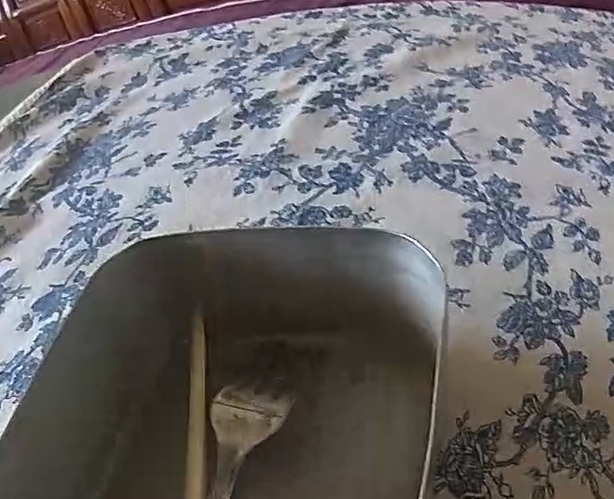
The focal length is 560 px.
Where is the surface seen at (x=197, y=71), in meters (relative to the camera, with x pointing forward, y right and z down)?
(0.501, -0.092, -0.170)

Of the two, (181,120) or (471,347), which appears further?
(181,120)

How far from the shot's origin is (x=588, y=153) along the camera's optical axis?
11.67 inches

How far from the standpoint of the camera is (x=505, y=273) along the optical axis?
23.2cm

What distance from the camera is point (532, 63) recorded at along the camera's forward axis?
0.400m

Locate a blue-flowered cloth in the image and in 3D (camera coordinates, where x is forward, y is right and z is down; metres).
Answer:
(530, 120), at (0.331, 0.142, -0.088)

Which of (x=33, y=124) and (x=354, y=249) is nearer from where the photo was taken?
(x=354, y=249)

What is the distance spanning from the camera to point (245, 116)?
39.6cm

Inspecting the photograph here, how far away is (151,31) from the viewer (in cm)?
115.7

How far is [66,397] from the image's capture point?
0.555ft

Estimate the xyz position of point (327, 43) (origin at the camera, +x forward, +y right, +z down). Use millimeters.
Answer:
(486, 26, -188)

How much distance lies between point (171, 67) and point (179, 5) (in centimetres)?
86.3

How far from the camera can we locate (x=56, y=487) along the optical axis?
0.157 metres

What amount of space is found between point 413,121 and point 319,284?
0.189 meters

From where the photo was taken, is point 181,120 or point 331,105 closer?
point 331,105

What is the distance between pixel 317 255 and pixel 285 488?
7.8cm

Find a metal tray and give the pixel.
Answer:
[421,448]

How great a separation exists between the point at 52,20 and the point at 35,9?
0.219 ft

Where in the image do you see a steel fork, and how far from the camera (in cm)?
(246, 421), 17.4 cm

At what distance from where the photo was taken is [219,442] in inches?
6.76
